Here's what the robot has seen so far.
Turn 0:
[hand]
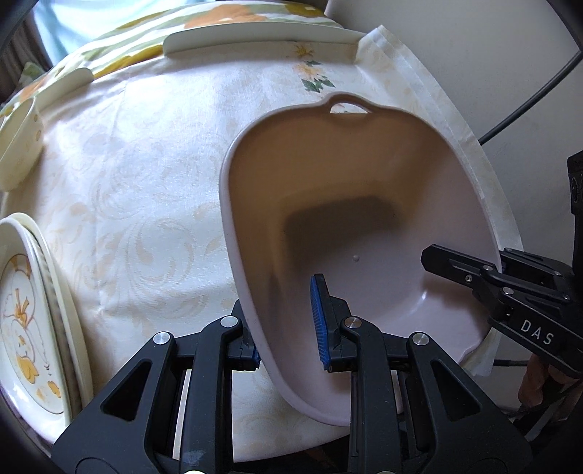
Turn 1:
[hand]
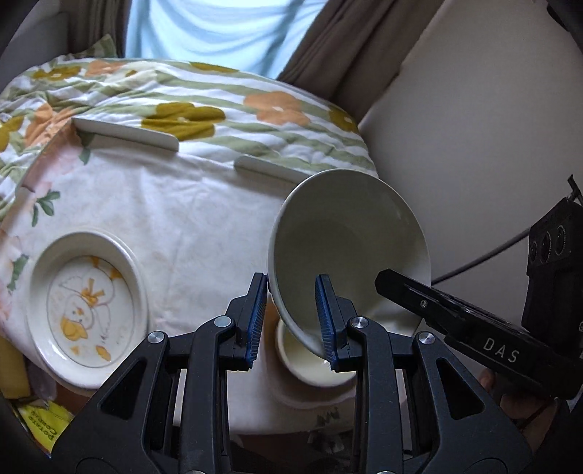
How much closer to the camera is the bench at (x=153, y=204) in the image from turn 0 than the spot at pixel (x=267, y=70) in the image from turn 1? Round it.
107 cm

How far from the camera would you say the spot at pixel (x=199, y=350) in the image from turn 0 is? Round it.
6 cm

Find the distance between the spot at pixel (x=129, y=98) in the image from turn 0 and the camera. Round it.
16 cm

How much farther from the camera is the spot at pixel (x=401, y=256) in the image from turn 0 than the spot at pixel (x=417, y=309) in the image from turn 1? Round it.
4 cm

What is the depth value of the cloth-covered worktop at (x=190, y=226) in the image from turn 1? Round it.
31 cm

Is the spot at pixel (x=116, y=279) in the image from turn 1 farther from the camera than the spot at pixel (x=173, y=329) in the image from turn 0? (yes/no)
Yes

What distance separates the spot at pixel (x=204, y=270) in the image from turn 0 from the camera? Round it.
14 cm

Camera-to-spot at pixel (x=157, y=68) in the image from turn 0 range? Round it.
18 cm

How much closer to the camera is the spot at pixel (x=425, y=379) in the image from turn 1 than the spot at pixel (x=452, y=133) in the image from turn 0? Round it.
12 cm

